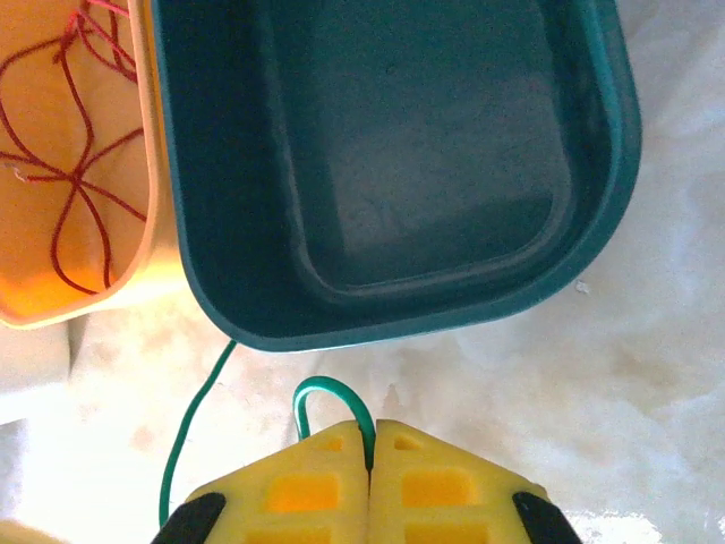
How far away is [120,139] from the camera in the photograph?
0.976 feet

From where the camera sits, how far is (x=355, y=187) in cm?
21.5

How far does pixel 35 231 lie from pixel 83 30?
0.505 ft

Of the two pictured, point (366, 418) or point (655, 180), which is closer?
point (366, 418)

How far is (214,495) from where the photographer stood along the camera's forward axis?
6.3cm

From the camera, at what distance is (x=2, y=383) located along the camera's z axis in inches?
10.85

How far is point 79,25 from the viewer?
31.6cm

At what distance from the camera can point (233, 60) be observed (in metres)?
0.225

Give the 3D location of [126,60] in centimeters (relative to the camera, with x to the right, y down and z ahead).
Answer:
(-16.1, -14.7, 29.9)

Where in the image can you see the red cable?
(76,179)

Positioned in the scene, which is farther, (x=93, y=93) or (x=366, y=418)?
(x=93, y=93)

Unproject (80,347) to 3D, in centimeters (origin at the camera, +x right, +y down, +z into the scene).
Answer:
(-20.5, 5.1, 32.1)

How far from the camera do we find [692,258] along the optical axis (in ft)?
0.511

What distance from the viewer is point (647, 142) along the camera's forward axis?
0.163 meters

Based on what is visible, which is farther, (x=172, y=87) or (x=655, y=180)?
(x=172, y=87)

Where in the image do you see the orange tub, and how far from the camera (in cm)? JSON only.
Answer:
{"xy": [45, 289], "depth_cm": 27.1}

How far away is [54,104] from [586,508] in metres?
0.393

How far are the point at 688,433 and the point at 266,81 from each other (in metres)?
0.245
